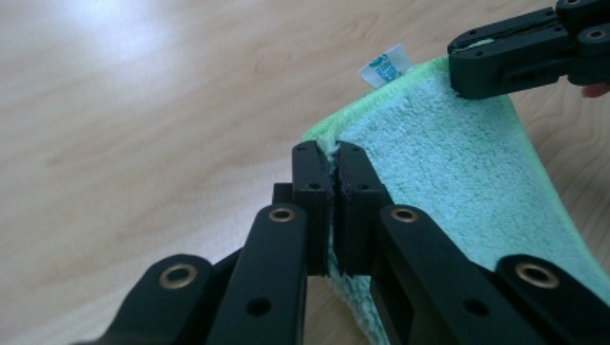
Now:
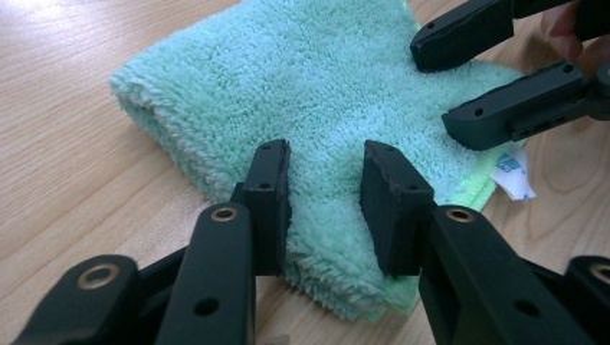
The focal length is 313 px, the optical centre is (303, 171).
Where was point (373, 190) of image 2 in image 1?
moved
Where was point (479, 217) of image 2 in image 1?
on the gripper
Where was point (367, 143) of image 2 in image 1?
moved
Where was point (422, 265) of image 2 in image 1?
on the gripper
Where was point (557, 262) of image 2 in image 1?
out of view
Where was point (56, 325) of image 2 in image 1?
on the gripper
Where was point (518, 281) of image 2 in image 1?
on the gripper
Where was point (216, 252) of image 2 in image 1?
on the gripper
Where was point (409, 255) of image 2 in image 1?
on the gripper
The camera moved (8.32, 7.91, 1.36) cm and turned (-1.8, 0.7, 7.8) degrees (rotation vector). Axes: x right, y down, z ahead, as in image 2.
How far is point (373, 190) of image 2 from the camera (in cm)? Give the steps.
Same point in image 1: it moved, so can't triangulate
Estimated depth ≈ 8.7 cm
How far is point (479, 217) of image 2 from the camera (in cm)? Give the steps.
Same point in image 1: it moves with the camera, so can't triangulate
Estimated depth ≈ 6.8 cm
